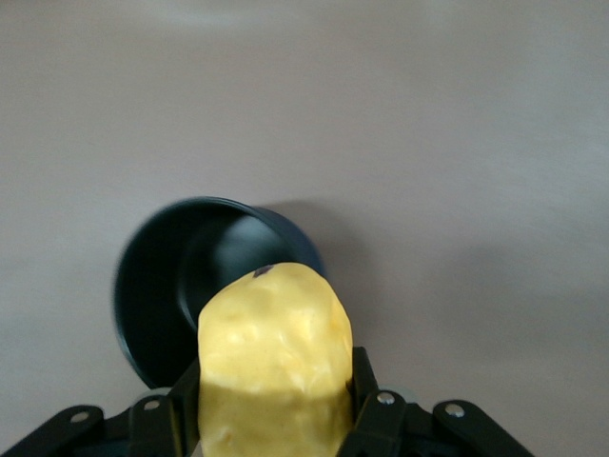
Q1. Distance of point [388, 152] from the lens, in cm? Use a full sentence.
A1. Looking through the camera, point [388, 152] is about 32.4 centimetres away.

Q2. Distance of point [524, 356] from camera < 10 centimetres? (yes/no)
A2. No

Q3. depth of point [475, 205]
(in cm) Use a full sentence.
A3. The estimated depth of point [475, 205] from the camera is 30.9 centimetres.

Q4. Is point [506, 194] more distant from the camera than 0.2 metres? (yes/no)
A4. Yes

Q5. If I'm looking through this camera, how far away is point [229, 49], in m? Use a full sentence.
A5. The camera is separated from point [229, 49] by 0.357 metres.

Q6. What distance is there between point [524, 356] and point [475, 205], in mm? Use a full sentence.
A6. In the real scene, point [524, 356] and point [475, 205] are separated by 132 millimetres, point to point.

